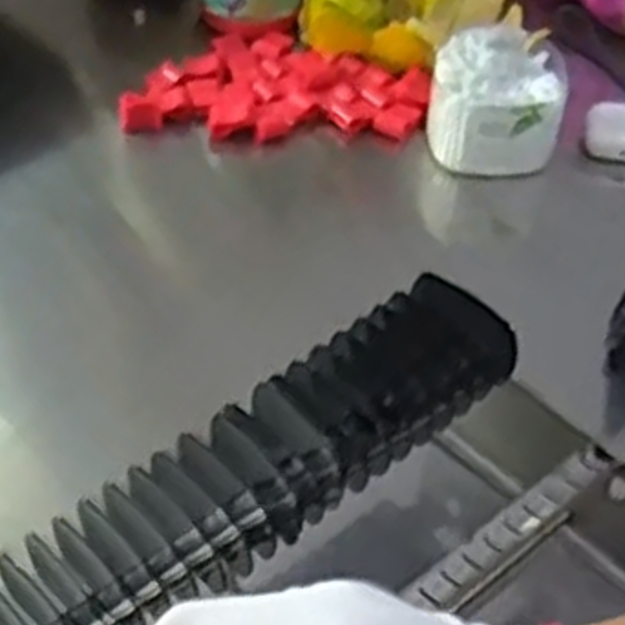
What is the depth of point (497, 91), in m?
0.71
